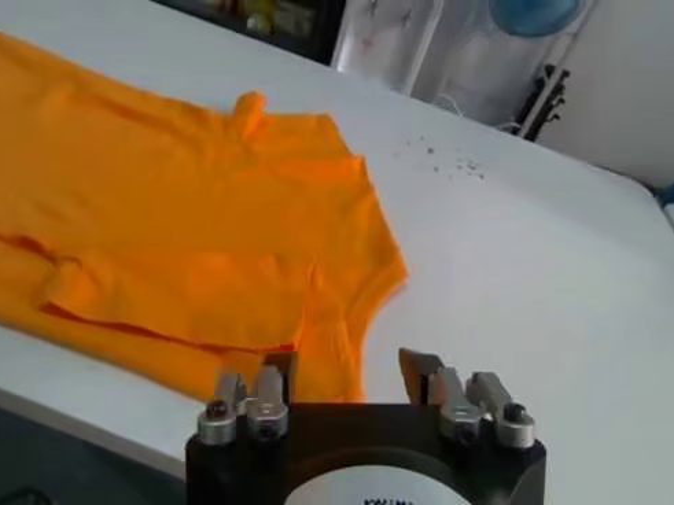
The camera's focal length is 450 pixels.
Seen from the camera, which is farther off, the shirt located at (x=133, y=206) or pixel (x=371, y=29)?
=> Pixel (x=371, y=29) is more distant.
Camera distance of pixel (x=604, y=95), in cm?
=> 181.4 cm or so.
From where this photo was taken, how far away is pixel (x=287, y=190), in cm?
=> I'd estimate 42.8 cm.
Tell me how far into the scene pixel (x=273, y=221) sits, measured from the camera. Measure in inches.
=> About 15.4 in from the camera.
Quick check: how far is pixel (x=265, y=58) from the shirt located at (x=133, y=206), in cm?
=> They're about 37.8 cm apart.
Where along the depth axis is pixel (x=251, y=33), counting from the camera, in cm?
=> Roughly 166.4 cm.
